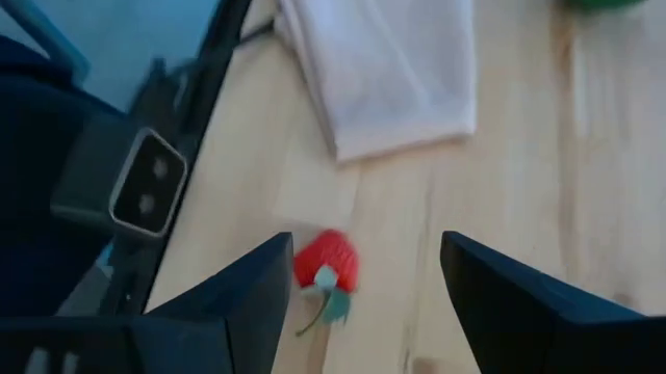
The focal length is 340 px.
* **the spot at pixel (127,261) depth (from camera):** 16.2 cm
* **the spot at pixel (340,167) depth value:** 19.2 cm
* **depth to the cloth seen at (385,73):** 20.2 cm
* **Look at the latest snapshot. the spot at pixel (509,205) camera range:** 19.3 cm
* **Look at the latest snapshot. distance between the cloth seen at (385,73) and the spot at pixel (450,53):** 4.9 cm
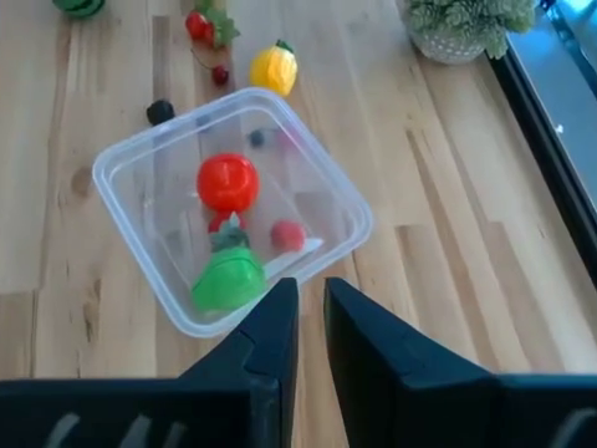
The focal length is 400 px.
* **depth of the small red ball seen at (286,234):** 36.9 cm
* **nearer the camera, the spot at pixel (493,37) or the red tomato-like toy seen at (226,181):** The red tomato-like toy seen at (226,181)
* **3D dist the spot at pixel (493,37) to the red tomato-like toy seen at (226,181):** 33.7 cm
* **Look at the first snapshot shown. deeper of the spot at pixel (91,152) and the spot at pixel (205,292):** The spot at pixel (91,152)
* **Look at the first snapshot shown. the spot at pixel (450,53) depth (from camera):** 21.5 cm
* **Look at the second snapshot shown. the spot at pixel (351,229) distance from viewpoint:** 38.7 cm
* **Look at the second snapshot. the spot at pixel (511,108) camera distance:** 49.1 cm
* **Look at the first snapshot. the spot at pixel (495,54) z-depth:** 22.5 cm
